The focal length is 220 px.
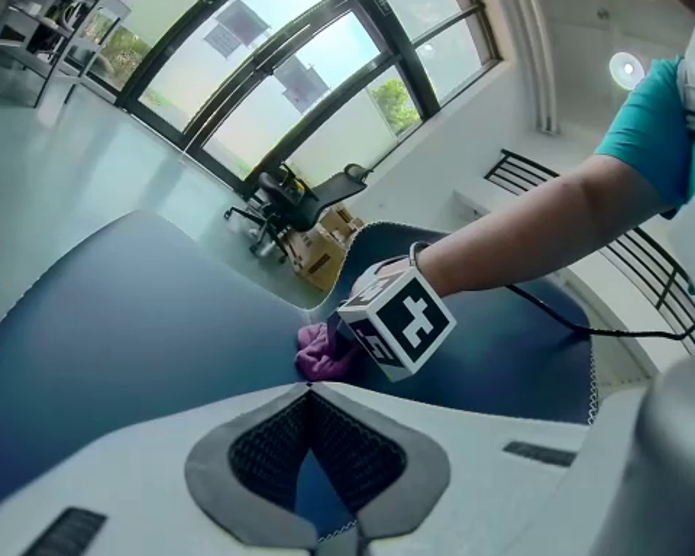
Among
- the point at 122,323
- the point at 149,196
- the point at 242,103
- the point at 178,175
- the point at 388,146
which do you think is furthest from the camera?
the point at 388,146

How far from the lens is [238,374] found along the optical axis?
19.5 centimetres

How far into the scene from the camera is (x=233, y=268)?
3.857ft

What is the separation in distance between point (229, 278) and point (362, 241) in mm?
263

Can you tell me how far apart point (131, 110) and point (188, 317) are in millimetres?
2630

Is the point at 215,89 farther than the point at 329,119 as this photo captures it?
No

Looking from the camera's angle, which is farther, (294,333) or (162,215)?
(162,215)

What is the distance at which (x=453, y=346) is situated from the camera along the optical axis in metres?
0.301

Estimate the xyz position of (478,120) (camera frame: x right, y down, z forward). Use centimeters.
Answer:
(203.4, -229.0, 268.0)

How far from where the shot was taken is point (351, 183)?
6.206ft

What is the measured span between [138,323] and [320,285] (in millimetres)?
2177

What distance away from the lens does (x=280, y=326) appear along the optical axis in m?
0.335

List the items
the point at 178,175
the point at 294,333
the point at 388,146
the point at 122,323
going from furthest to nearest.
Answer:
the point at 388,146
the point at 178,175
the point at 294,333
the point at 122,323

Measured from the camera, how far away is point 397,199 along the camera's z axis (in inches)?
118.01

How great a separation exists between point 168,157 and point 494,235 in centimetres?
226.0

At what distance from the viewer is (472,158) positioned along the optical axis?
3076 millimetres

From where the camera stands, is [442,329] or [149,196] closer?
[442,329]

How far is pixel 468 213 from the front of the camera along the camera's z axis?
3.882 meters

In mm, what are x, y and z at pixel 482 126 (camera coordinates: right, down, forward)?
(2152, -2265, 2770)

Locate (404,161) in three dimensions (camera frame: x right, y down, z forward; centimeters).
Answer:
(77.8, -150.2, 266.5)

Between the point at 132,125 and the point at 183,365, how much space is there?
2416 millimetres

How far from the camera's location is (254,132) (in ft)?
6.345

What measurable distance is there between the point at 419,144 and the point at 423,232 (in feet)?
9.215
